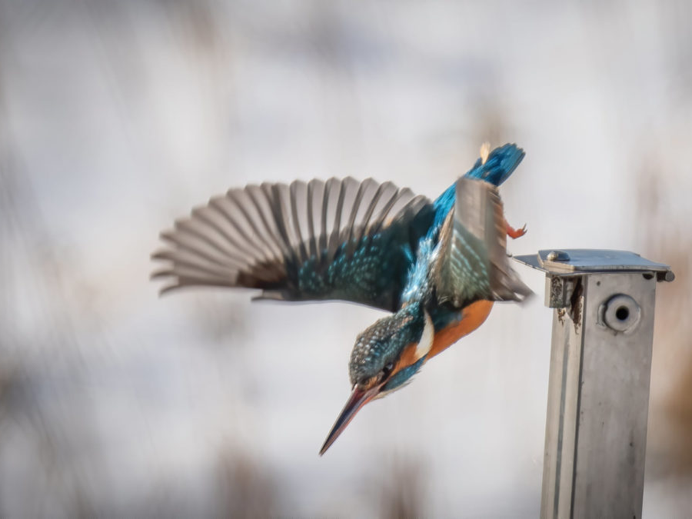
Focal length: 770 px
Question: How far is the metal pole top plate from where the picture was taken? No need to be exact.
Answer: Approx. 30 cm

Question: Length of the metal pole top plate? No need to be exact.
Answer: Approx. 6 cm

